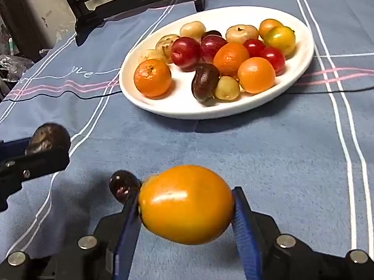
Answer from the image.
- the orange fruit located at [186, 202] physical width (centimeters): 4
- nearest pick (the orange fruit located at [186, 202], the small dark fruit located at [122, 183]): orange fruit
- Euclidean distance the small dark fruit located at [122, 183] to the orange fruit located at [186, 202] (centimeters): 13
